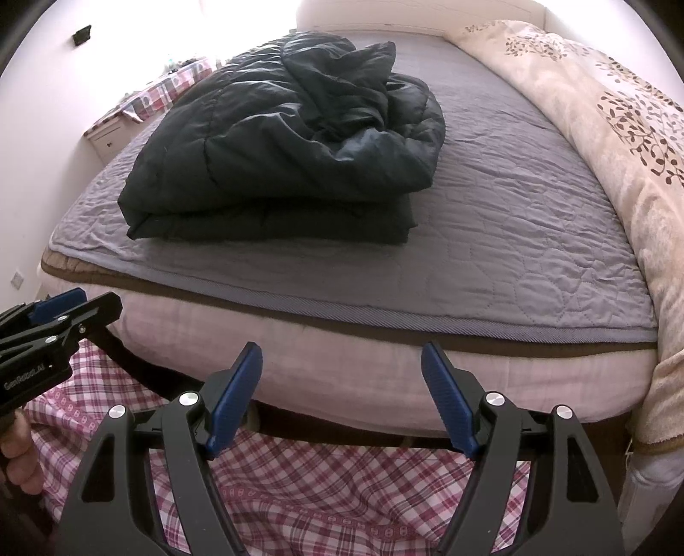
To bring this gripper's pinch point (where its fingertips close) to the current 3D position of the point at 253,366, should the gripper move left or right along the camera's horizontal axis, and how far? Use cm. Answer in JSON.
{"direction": "left", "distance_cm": 3.7}

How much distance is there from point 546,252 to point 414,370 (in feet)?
0.546

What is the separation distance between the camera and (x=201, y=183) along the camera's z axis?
0.148 m

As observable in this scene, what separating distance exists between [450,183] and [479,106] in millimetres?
297

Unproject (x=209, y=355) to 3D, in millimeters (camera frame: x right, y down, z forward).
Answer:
(-103, 59, 184)

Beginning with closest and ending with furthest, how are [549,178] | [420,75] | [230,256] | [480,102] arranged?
[230,256]
[549,178]
[480,102]
[420,75]

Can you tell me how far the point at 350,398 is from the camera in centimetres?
16.1

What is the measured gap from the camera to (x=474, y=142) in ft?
0.940

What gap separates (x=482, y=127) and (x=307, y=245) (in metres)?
0.338

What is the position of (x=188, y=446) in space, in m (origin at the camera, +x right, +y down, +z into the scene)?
(-0.039, 0.043, 0.050)

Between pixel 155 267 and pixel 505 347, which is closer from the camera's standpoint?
pixel 505 347

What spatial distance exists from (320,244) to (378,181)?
0.271 feet

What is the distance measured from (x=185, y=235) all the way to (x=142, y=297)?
0.078m

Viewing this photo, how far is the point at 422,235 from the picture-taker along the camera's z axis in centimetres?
20.3

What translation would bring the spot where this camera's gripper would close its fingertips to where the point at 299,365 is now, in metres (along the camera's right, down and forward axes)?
(-0.028, 0.020, 0.039)

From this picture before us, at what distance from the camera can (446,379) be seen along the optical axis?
0.085 m

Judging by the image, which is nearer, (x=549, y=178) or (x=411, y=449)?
(x=411, y=449)

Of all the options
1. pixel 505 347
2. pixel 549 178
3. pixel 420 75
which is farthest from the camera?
pixel 420 75

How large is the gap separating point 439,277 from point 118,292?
1.015 feet

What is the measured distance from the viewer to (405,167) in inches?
5.24

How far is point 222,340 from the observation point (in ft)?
0.591

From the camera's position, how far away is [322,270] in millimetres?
190

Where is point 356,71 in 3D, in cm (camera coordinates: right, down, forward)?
(1.4, -17.6, 17.2)

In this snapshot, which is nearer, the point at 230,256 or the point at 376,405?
the point at 376,405

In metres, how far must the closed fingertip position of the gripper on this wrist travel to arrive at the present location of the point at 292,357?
0.054

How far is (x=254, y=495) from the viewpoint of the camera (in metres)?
0.158

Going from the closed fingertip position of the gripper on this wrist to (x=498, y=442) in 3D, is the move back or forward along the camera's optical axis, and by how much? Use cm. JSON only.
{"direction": "back", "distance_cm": 7.8}
